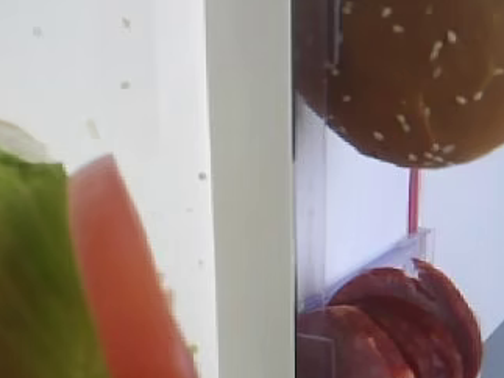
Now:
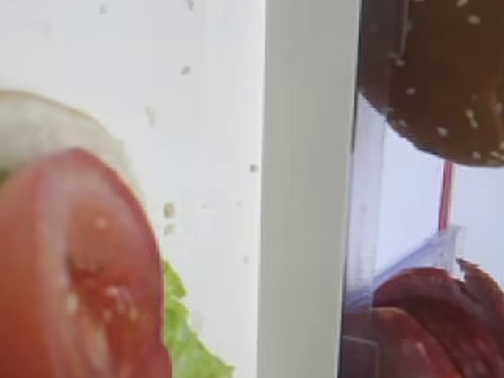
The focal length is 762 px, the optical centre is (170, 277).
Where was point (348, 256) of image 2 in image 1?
[298, 258]
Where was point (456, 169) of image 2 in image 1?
[422, 175]
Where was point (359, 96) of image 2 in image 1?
[296, 106]
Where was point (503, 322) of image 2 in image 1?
[457, 318]
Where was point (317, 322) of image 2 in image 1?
[271, 322]
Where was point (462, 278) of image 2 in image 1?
[417, 277]
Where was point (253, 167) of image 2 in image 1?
[202, 175]
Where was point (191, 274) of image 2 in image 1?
hidden
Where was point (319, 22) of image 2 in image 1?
[253, 39]
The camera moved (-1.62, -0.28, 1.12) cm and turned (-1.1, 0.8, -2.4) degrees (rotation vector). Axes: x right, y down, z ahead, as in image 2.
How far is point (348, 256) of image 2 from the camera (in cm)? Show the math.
In image 1: (298, 258)
Lens distortion: small
Without the rotation = (298, 258) rotated by (1.1, -0.8, 2.4) degrees = (288, 249)
Disparity in x = 288 − 348 = -60 px
Pixels from centre = 288 − 170 = 118 px
Depth = (focal length × move right − pixels from centre × move ahead) ÷ disparity = (762 × (-1.62) − 118 × 1.12) ÷ (-60) = (-1234.44 − 132.16) ÷ (-60) = -1366.6 ÷ (-60) = 22.8 cm
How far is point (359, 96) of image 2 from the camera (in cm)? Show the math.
In image 1: (296, 106)
Lens distortion: small
Without the rotation = (296, 106) rotated by (1.1, -0.8, 2.4) degrees = (293, 96)
Disparity in x = 293 − 359 = -66 px
Pixels from centre = 293 − 170 = 123 px
Depth = (focal length × move right − pixels from centre × move ahead) ÷ disparity = (762 × (-1.62) − 123 × 1.12) ÷ (-66) = (-1234.44 − 137.76) ÷ (-66) = -1372.2 ÷ (-66) = 20.8 cm
